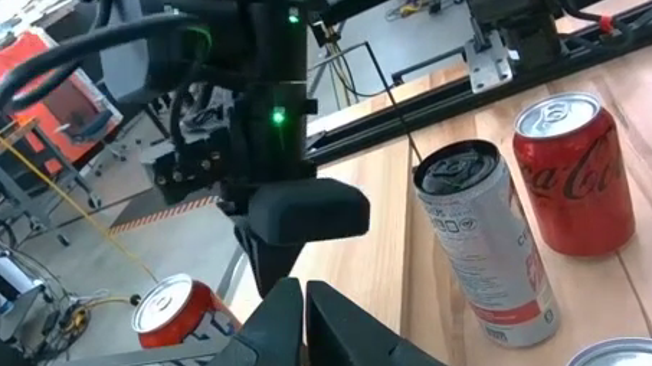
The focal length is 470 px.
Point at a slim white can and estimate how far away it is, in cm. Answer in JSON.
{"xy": [481, 242], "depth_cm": 29.8}
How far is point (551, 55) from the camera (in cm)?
57.9
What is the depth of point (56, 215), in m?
4.704
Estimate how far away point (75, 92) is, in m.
5.172
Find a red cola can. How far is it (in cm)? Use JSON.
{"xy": [574, 172], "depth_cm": 32.8}
